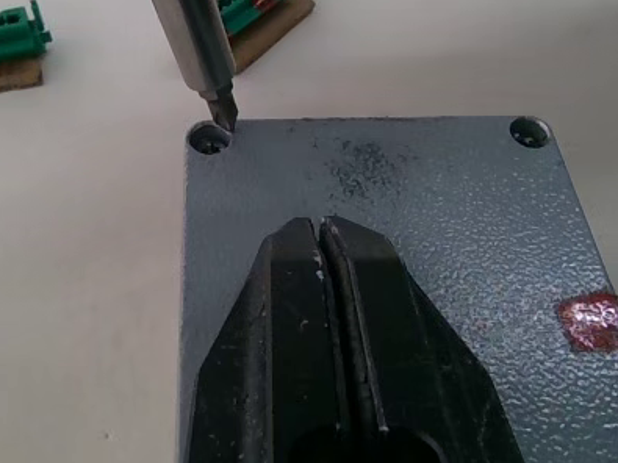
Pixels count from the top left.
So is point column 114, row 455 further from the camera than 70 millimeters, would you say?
Yep.
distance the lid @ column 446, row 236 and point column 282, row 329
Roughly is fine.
5 centimeters.
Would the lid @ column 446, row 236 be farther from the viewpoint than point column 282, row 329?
Yep.
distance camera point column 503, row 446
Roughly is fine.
6 centimeters.
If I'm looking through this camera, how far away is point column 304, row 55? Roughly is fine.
21 centimeters.
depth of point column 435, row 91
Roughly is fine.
20 centimeters.
